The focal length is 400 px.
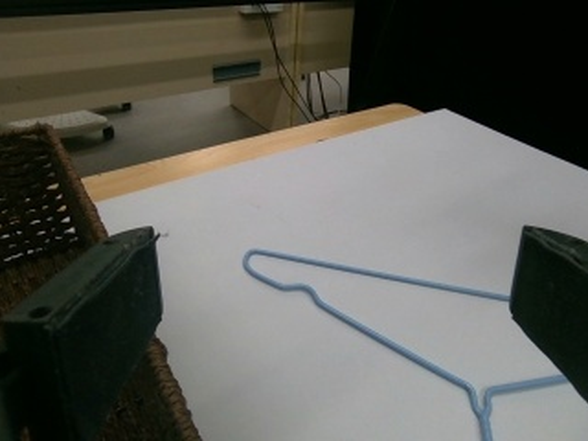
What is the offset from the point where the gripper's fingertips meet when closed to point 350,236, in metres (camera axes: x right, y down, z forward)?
(0.047, 0.008, 0.294)

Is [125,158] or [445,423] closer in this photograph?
[445,423]

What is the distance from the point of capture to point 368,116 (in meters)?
0.713

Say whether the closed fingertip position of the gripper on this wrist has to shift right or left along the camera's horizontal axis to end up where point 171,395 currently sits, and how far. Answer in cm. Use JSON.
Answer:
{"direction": "left", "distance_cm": 5.2}

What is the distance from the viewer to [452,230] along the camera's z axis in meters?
0.424

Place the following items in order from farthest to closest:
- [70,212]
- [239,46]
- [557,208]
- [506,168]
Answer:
[239,46], [506,168], [557,208], [70,212]

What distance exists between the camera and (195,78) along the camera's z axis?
1528mm

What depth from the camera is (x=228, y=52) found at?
154.7 cm

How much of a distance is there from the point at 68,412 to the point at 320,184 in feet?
1.430

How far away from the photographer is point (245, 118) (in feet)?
6.762

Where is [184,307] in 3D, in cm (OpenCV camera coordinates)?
(-8.9, 7.1, 32.3)

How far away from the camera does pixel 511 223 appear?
442 millimetres

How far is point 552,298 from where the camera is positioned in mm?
81

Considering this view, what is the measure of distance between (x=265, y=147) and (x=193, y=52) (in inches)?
42.19

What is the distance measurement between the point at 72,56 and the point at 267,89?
0.843 meters

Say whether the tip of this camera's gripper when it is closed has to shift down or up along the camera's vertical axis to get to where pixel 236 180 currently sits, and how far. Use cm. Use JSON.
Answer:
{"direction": "up", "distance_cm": 5.5}

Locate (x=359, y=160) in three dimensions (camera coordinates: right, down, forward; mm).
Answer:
(88, -81, 539)

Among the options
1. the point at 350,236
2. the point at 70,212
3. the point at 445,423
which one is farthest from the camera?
the point at 350,236

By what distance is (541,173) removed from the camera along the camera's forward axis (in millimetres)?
535

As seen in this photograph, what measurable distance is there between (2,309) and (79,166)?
1.477m

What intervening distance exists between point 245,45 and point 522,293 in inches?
65.16

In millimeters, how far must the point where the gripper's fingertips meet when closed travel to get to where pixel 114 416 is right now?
210

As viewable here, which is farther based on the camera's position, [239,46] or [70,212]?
[239,46]

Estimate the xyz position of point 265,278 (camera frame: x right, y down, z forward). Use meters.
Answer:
(-0.025, 0.051, 0.351)

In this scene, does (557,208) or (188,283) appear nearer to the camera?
(188,283)

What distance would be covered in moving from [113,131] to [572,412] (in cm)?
193.3

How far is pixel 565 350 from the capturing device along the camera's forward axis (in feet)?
0.258
